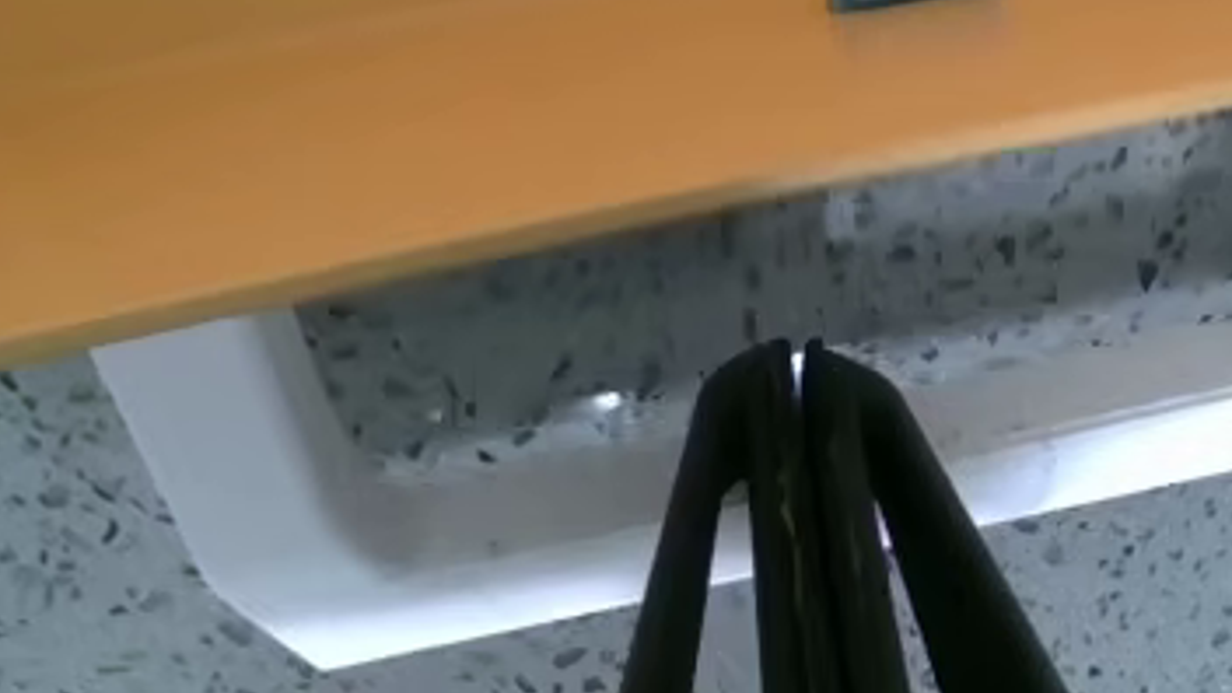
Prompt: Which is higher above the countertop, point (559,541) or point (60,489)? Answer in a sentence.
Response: The one that's higher is point (559,541).

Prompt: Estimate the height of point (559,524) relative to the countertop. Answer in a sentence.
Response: Relative to the countertop, the height of point (559,524) is 2.9 cm.

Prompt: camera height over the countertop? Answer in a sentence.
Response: The lens's height over the countertop is 13.3 cm.

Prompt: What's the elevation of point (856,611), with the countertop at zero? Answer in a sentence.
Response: Relative to the countertop, the height of point (856,611) is 6.9 cm.

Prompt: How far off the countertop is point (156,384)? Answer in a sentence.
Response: Measured up from the countertop, point (156,384) is at 3.4 cm.

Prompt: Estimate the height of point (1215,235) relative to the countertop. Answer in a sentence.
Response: Point (1215,235) is 0.0 cm above the countertop.

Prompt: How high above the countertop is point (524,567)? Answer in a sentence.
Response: Point (524,567) is 3.2 cm above the countertop.

